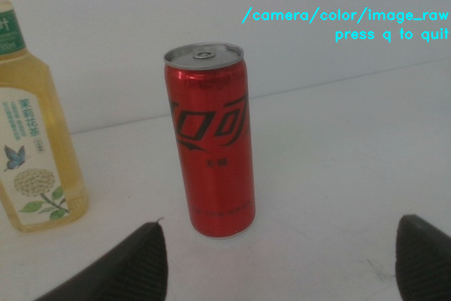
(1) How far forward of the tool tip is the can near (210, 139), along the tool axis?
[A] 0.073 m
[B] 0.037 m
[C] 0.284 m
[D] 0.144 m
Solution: D
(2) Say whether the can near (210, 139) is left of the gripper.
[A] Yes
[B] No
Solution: A
